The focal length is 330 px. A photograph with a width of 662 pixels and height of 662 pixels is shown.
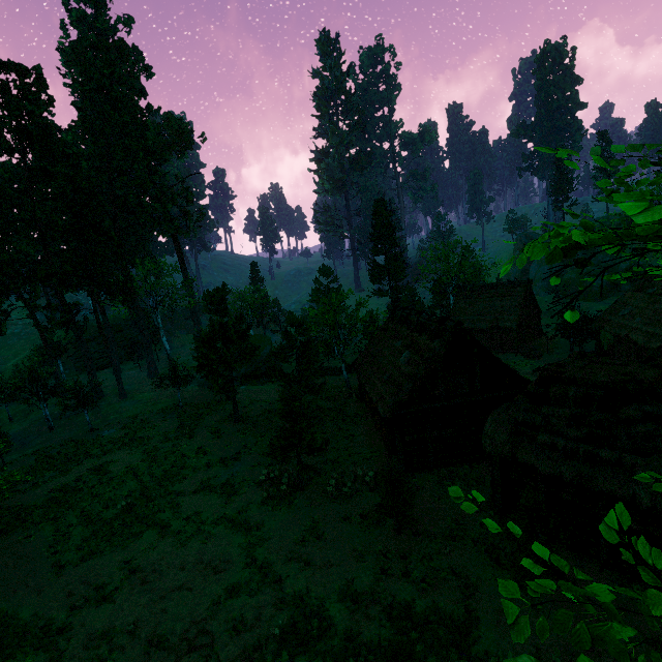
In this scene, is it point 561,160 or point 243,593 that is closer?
point 243,593

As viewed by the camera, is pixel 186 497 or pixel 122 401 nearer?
pixel 186 497

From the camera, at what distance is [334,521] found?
52.6 feet

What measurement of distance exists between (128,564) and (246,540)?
5226 millimetres

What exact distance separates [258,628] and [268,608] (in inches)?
28.3

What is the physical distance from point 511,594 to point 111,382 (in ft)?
169

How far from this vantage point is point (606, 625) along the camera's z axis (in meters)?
3.05

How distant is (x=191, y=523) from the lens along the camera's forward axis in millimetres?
16984

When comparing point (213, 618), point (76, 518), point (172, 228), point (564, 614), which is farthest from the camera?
point (172, 228)

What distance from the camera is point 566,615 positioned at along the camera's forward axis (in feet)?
10.1

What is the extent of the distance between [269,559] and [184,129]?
182 feet

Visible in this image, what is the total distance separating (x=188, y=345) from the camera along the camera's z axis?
217 feet

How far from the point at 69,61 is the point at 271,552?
63.5m

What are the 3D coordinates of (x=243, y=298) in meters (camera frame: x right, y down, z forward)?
(-13.50, -5.03, 51.12)

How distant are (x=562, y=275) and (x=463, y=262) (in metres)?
29.2

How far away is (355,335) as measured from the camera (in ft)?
105

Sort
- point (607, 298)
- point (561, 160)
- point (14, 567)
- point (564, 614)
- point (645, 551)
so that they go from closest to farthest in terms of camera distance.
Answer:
1. point (564, 614)
2. point (645, 551)
3. point (14, 567)
4. point (607, 298)
5. point (561, 160)

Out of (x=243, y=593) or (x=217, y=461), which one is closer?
(x=243, y=593)

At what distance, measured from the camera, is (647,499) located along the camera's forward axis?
9969 millimetres

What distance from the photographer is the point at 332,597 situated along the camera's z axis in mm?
12242

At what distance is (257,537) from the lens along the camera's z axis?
614 inches

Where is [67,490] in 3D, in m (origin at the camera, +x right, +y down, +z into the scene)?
(-15.94, 9.68, 20.05)

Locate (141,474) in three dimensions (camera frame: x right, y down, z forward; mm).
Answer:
(-12347, 9319, 21531)
